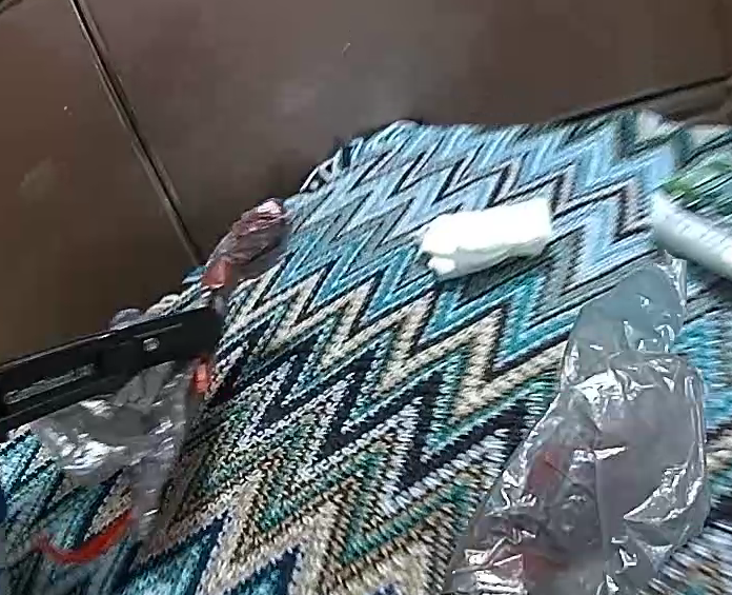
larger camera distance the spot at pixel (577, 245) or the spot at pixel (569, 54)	The spot at pixel (569, 54)
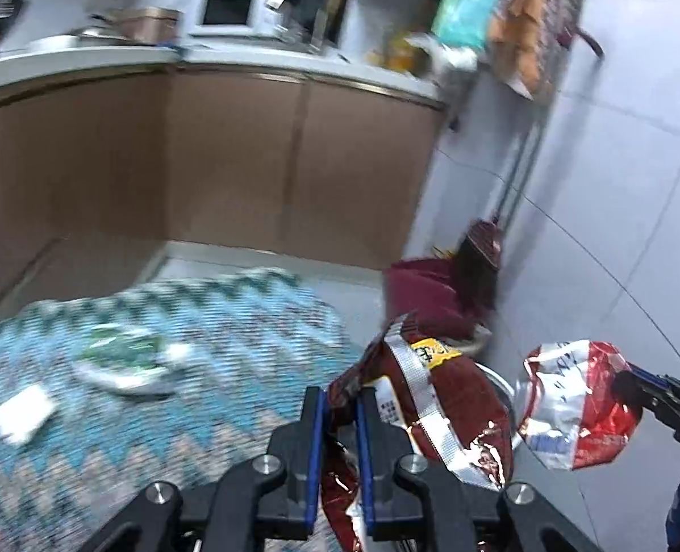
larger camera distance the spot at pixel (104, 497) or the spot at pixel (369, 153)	The spot at pixel (369, 153)
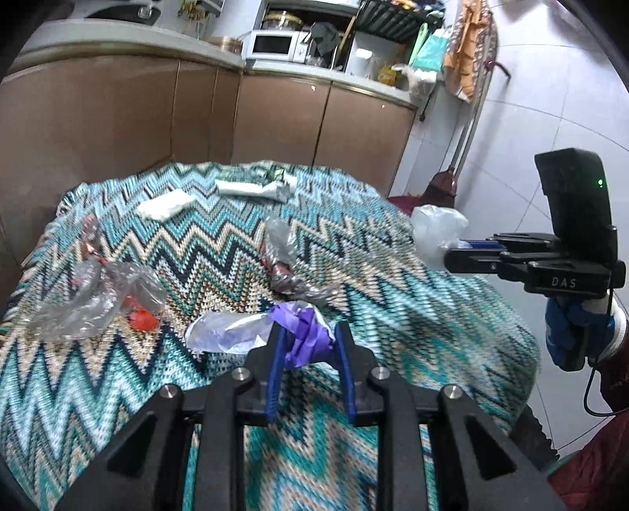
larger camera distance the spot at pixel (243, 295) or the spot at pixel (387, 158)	The spot at pixel (387, 158)
